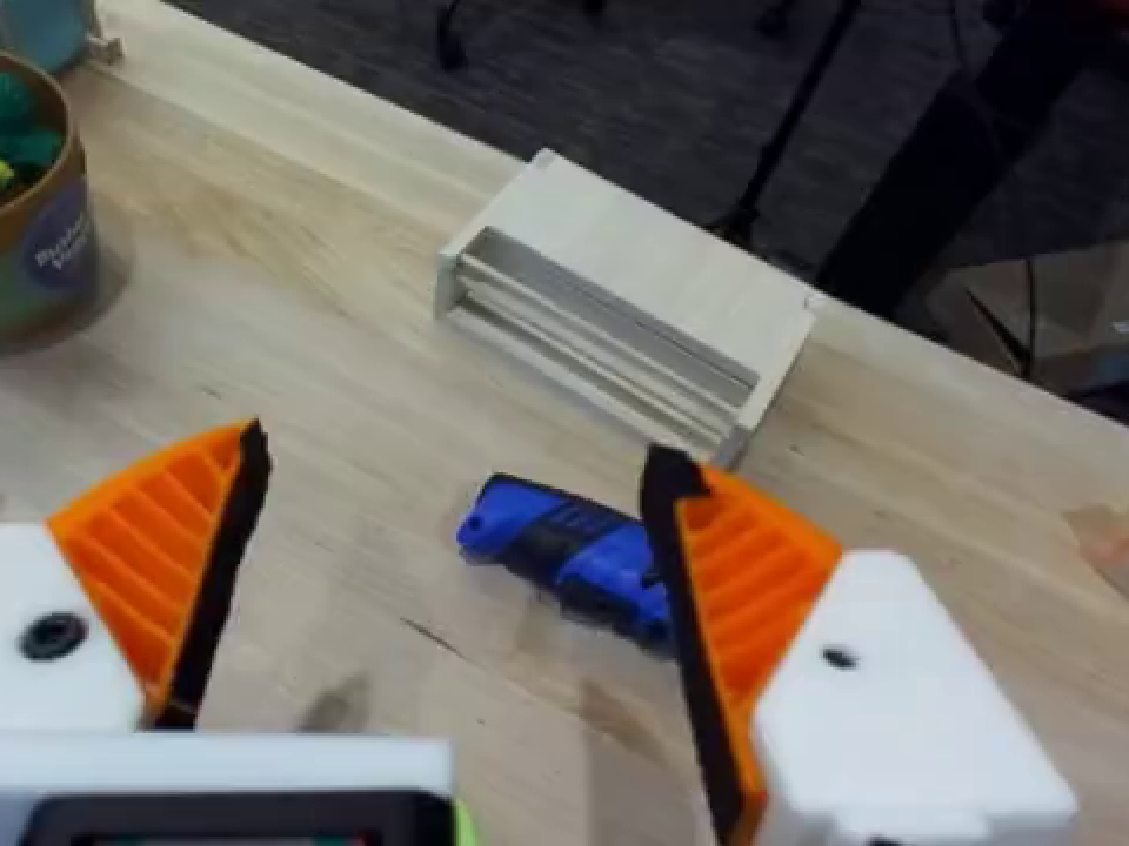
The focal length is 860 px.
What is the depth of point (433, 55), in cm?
211.1
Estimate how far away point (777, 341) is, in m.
0.44
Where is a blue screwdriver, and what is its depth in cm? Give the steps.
Location: (570, 546)
Edges: (559, 603), (602, 504)
Span in pixels = √((602 - 559)² + (603 - 504)²) = 108 px
Actual span ≈ 5.0 cm
Depth = focal length · actual span / span in pixels = 860 · 5.0 / 108 = 39.8 cm
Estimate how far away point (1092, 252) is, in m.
1.74
